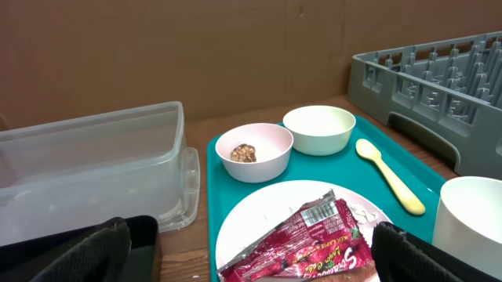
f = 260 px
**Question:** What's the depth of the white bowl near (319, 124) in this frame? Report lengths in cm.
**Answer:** About 47 centimetres

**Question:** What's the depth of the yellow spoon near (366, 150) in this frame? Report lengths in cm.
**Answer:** About 39 centimetres

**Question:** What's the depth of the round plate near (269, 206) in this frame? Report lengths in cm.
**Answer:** About 31 centimetres

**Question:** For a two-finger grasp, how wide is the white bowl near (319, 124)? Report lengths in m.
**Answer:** About 0.09 metres

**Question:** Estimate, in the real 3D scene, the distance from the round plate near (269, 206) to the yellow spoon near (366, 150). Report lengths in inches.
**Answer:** About 7 inches

